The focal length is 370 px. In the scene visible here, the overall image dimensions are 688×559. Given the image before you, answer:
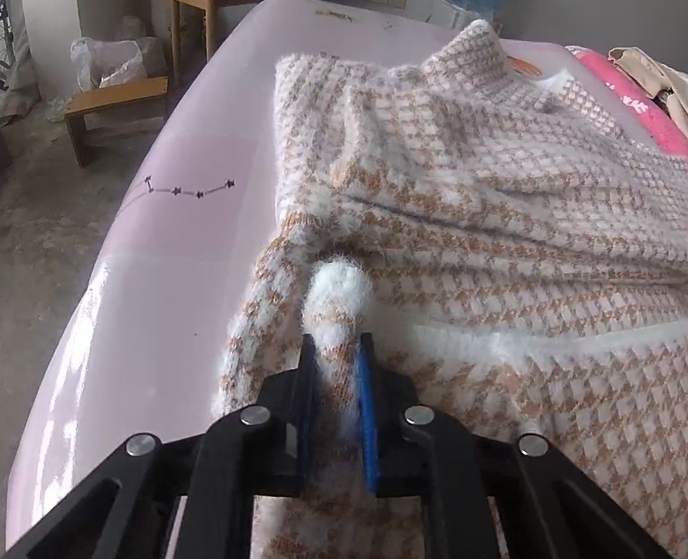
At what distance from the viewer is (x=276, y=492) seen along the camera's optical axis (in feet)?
0.229

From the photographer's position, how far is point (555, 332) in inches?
6.09

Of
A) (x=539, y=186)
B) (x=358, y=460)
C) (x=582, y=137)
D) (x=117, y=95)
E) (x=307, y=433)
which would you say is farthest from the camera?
(x=117, y=95)

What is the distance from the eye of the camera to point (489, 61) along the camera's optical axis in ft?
0.999

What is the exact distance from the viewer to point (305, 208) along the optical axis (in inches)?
5.72

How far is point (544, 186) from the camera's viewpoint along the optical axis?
18.6cm

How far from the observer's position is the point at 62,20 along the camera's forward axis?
30.74 inches

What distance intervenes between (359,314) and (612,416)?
12.7 centimetres

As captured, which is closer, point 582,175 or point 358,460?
point 358,460

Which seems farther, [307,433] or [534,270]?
[534,270]

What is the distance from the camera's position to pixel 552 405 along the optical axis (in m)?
0.128

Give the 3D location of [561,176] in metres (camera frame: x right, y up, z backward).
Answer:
(0.131, 0.060, -0.189)

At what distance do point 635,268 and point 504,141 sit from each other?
0.119 metres

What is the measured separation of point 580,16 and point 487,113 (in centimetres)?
206.7

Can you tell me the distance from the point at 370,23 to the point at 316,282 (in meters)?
0.471

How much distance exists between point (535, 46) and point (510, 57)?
0.120 metres

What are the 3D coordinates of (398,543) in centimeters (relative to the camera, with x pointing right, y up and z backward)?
(1.8, -8.9, -10.1)

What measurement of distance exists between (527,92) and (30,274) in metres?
0.983

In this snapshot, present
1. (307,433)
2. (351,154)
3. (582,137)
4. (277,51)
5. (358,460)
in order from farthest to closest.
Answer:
(277,51) > (582,137) > (351,154) > (358,460) > (307,433)

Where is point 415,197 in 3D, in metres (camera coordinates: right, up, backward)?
(0.031, 0.035, -0.157)

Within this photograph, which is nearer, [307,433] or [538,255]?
[307,433]

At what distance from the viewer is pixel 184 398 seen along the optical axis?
13.0 centimetres

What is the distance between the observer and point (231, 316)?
0.153 meters
